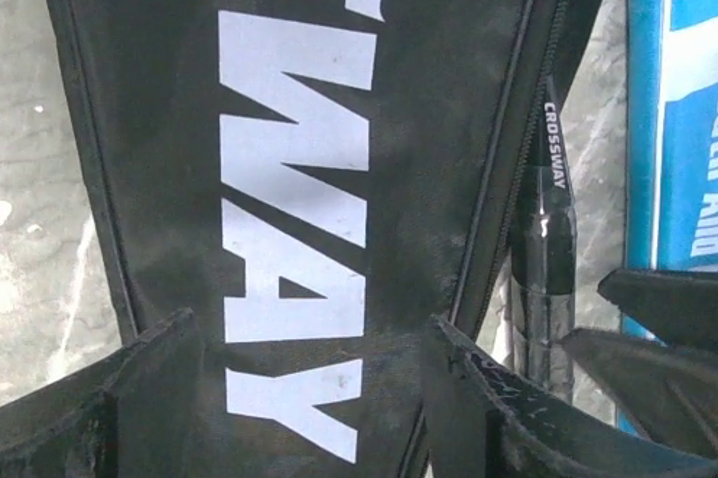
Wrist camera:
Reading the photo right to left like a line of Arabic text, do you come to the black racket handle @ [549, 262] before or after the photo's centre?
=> Before
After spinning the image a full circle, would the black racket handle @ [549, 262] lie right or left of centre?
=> Right
